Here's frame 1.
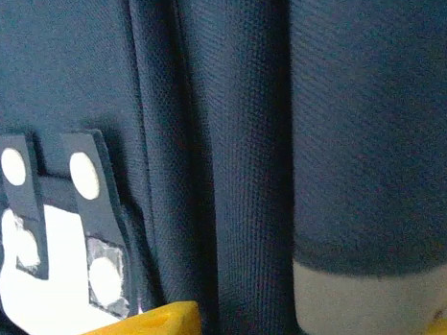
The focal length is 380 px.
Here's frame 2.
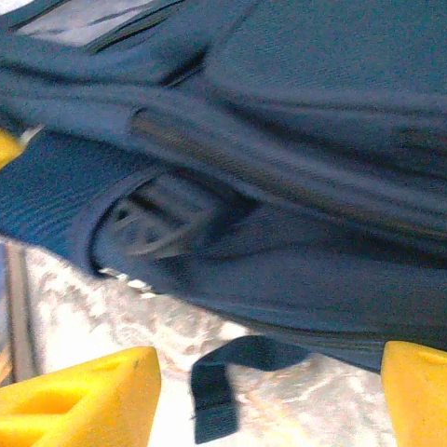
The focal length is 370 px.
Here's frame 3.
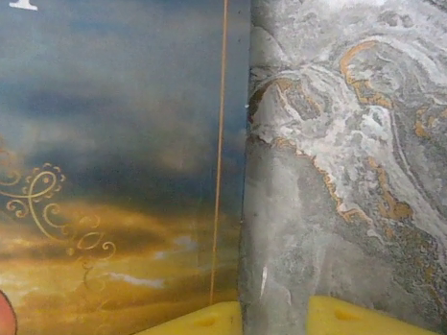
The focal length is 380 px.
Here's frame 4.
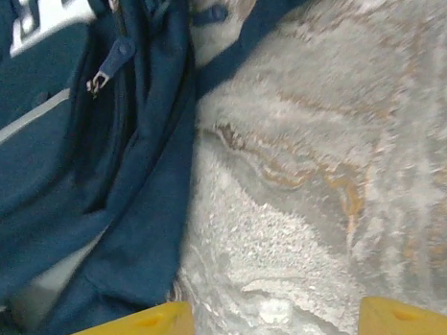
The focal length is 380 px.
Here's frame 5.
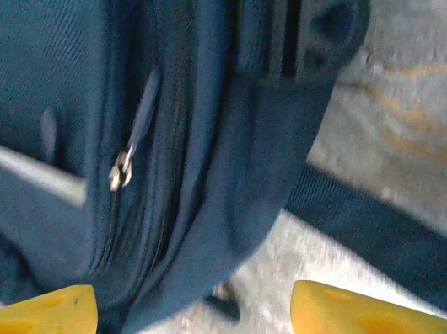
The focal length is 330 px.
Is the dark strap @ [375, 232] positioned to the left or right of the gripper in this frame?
Right.
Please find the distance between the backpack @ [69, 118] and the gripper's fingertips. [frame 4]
21.9 cm.
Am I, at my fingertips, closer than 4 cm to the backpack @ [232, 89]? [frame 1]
No.
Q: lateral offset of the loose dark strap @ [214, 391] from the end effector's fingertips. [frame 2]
3.2 cm left.
